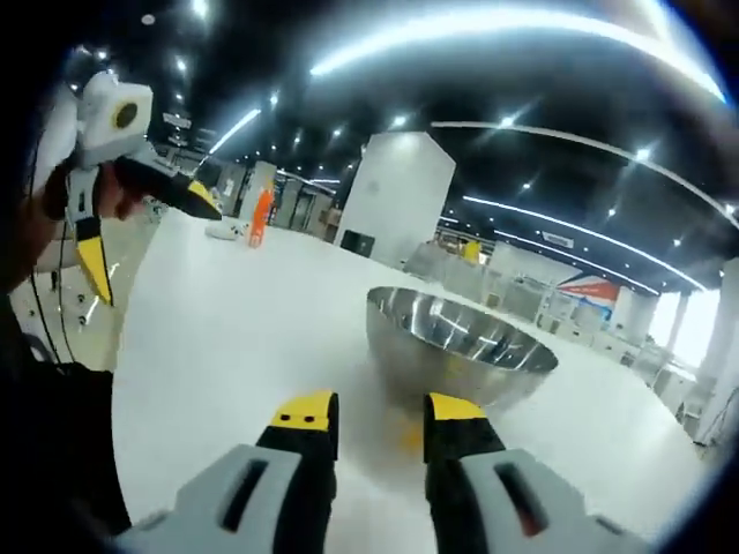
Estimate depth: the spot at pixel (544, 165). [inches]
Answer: 110.0 inches.
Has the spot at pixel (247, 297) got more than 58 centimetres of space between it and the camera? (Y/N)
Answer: N.
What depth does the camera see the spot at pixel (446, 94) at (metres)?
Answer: 2.231 metres.
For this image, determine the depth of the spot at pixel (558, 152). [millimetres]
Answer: 2353 millimetres.
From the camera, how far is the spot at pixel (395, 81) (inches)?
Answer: 88.7 inches.
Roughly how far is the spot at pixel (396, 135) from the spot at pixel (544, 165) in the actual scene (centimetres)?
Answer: 231.8 centimetres.
